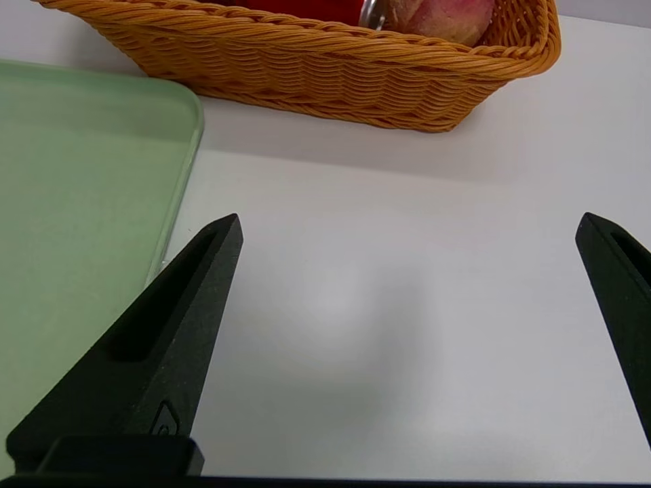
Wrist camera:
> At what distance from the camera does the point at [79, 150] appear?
about 29.7 cm
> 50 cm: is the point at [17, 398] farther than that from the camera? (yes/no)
no
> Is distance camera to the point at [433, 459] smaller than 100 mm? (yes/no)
no
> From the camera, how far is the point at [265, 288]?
about 25.3 cm
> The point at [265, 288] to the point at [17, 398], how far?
about 12.3 cm
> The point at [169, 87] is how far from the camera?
about 31.5 cm
